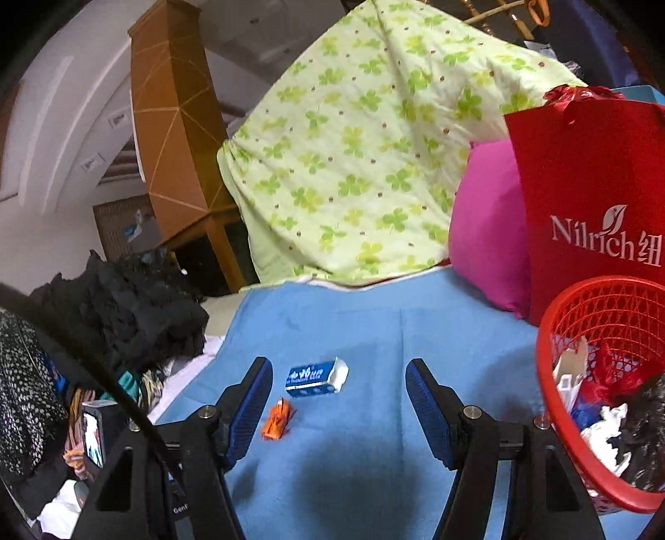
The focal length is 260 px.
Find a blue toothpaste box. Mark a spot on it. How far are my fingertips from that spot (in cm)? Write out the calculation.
Where the fingertips would meet: at (338, 361), depth ≈ 12.9 cm
Blue toothpaste box: at (310, 379), depth ≈ 37.6 cm
Ahead = object depth - fingertip depth = 37.6 - 12.9 = 24.7 cm
Right of the fingertips ≈ -4.0 cm
Down from the fingertips ≈ 10.0 cm
Distance = √(ahead² + right² + down²) = √(24.7² + (-4.0)² + 10.0²) = 26.9 cm
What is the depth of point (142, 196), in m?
3.529
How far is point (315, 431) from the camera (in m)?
0.313
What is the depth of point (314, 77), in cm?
85.8
